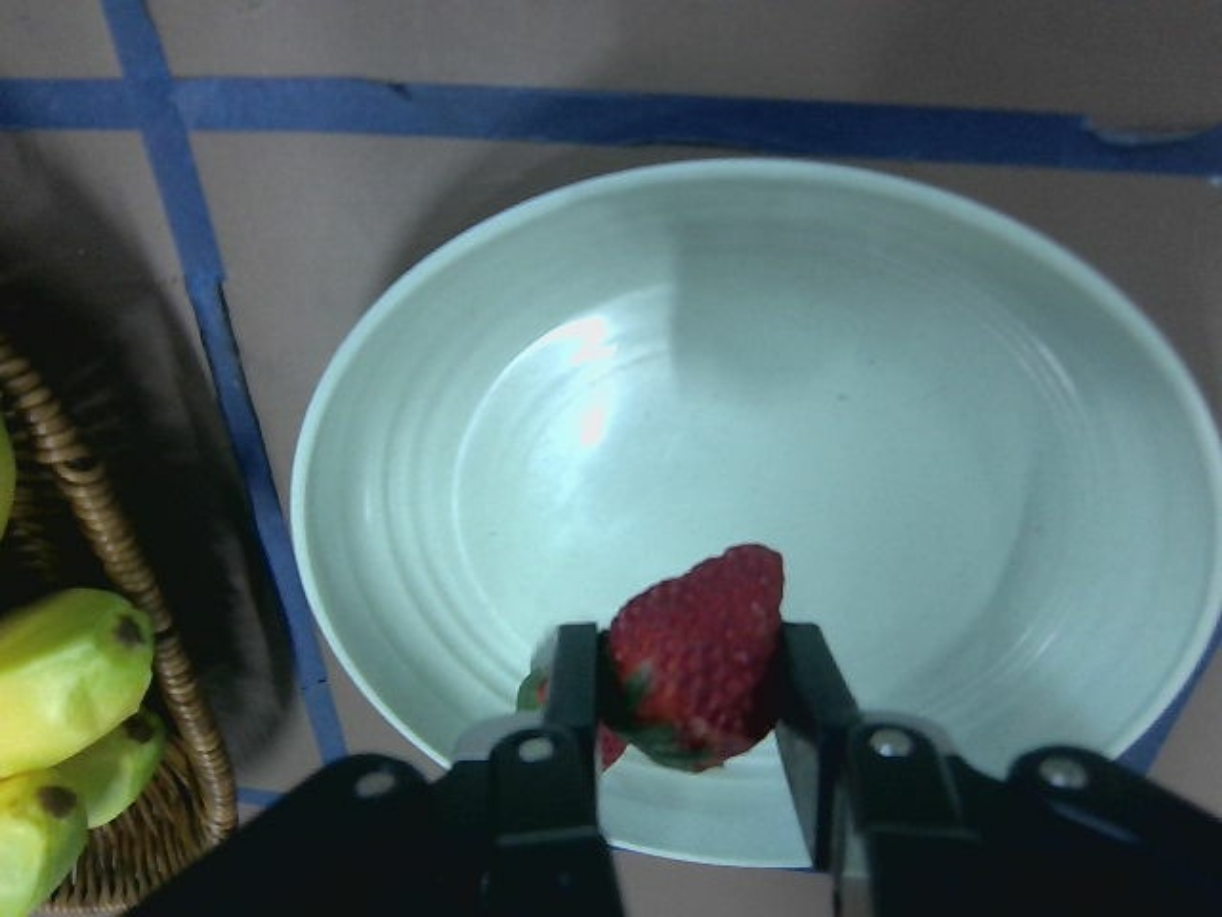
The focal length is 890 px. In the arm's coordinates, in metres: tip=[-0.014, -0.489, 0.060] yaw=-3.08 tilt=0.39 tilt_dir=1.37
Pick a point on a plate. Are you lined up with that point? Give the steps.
Plate: pixel (659, 367)
Going straight down, the gripper lands at: (690, 672)
Offset right in the picture ≈ -0.010 m
Offset up in the picture ≈ 0.033 m
Picture right, in the arm's axes = (cos(yaw), sin(yaw)) = (cos(-3.08), sin(-3.08)) = (-0.998, -0.062)
Picture up, in the arm's axes = (-sin(yaw), cos(yaw)) = (0.062, -0.998)
Move = offset right · picture right + offset up · picture up = -0.010 · (-0.998, -0.062) + 0.033 · (0.062, -0.998) = (0.012, -0.032) m
Target = tip + move = (-0.014, -0.489) + (0.012, -0.032) = (-0.002, -0.521) m
Distance to move = √(0.012² + (-0.032)²) = 0.034 m
Lined up (within 0.02 m)? 0.034 ≥ 0.02, so no
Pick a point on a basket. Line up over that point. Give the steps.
Basket: pixel (159, 845)
Going straight down, the gripper lands at: (690, 672)
Offset right in the picture ≈ -0.164 m
Offset up in the picture ≈ -0.128 m
Picture right, in the arm's axes = (cos(yaw), sin(yaw)) = (cos(-3.08), sin(-3.08)) = (-0.998, -0.062)
Picture up, in the arm's axes = (-sin(yaw), cos(yaw)) = (0.062, -0.998)
Move = offset right · picture right + offset up · picture up = -0.164 · (-0.998, -0.062) + (-0.128) · (0.062, -0.998) = (0.156, 0.138) m
Target = tip + move = (-0.014, -0.489) + (0.156, 0.138) = (0.142, -0.351) m
Distance to move = √(0.156² + 0.138²) = 0.208 m
Lined up already (within 0.02 m)? 0.208 ≥ 0.02, so no
